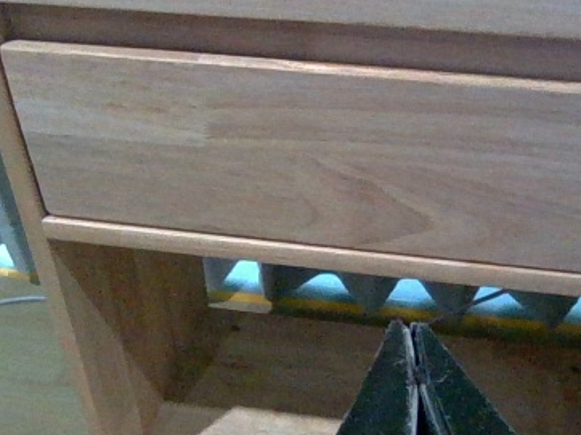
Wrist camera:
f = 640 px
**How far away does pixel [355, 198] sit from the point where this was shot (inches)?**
Close to 16.5 in.

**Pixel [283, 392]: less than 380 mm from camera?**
no

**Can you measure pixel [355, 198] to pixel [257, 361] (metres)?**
Close to 0.469 m.

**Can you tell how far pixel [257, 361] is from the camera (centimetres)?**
The depth is 83.7 cm.

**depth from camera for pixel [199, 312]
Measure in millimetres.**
Roughly 891 mm.

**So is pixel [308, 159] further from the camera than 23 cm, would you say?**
yes

